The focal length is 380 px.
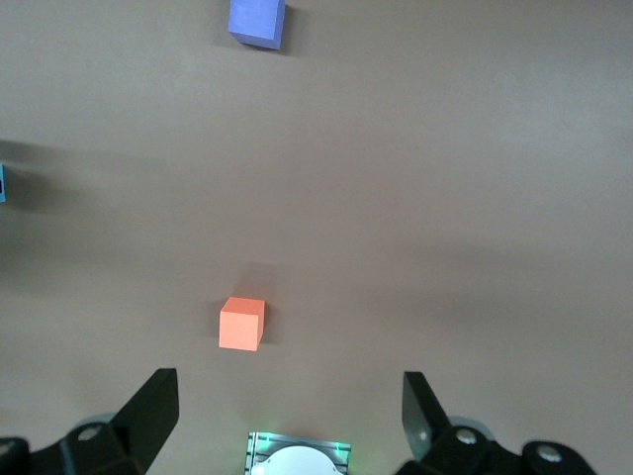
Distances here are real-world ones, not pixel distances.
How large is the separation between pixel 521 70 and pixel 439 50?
12.2cm

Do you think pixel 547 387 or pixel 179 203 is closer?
pixel 179 203

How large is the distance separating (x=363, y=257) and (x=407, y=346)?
0.18 meters

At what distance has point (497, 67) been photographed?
0.54m

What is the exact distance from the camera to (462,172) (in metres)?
0.58

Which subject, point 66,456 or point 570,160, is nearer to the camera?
point 66,456

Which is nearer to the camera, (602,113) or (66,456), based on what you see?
(66,456)

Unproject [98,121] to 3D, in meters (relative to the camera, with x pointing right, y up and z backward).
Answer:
(-0.334, 0.179, -0.575)

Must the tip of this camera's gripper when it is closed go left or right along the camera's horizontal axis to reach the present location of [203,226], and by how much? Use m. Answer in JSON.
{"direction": "left", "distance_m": 0.175}

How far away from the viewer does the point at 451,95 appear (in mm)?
555

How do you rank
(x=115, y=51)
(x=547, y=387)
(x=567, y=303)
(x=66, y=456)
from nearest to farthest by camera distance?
(x=66, y=456), (x=115, y=51), (x=567, y=303), (x=547, y=387)

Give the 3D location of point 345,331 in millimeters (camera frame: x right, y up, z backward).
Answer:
(46, -158, -656)

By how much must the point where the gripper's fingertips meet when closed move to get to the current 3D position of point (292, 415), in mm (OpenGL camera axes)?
(-39, -266, -540)

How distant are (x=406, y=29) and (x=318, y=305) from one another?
0.44m

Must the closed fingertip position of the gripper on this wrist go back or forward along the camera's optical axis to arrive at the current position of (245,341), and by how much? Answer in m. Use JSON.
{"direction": "forward", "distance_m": 0.437}

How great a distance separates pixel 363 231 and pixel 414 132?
169 mm

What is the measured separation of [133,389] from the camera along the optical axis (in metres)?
0.70

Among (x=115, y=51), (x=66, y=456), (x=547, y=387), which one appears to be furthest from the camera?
(x=547, y=387)

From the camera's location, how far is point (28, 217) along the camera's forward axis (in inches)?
24.27

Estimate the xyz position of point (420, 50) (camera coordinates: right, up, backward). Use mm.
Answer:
(145, 267, -540)

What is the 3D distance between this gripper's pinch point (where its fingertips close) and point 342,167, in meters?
0.46

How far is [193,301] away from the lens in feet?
2.13

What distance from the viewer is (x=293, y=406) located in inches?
27.55

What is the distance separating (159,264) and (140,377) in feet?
0.74

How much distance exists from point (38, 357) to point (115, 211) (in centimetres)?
32.4

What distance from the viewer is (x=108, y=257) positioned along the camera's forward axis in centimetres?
63.2

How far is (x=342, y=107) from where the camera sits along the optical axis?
0.56m
